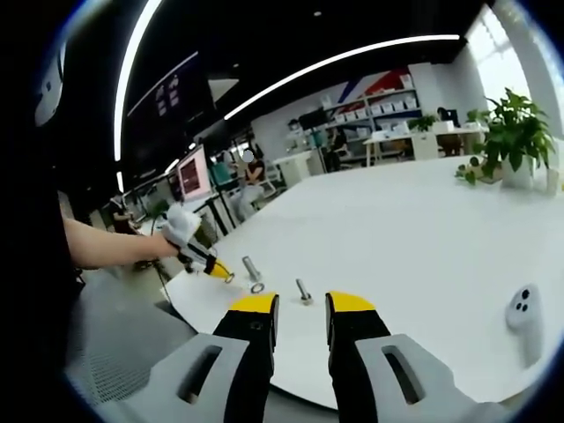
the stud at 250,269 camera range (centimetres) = 41.9
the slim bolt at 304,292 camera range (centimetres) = 30.2
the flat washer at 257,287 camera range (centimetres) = 40.3
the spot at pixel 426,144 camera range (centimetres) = 223.1
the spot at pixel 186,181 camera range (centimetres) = 91.0
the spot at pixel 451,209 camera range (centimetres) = 40.0
